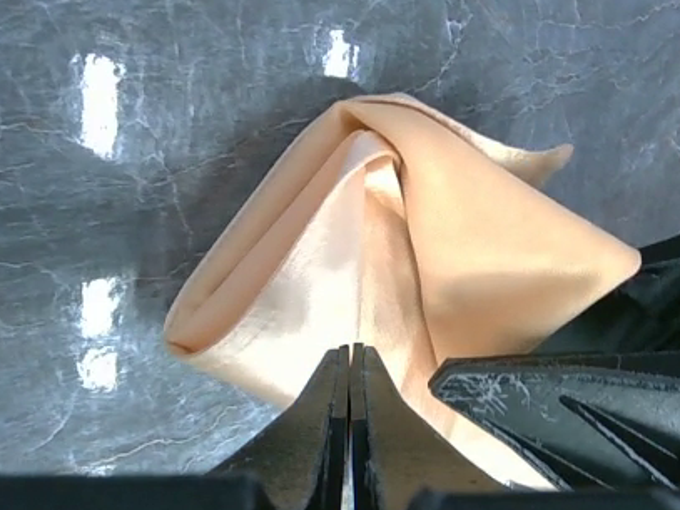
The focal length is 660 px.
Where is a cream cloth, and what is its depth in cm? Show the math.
Location: (401, 234)
Edge pixels: (240, 213), (564, 323)
Apparent span = √((564 − 240)² + (323 − 213)²) = 342 px
Real span ≈ 8.9 cm
Depth = focal length × real span ÷ apparent span = 660 × 8.9 ÷ 342 = 17.2 cm
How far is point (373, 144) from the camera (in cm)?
15.8
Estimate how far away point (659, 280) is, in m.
0.204
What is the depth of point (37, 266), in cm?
14.5
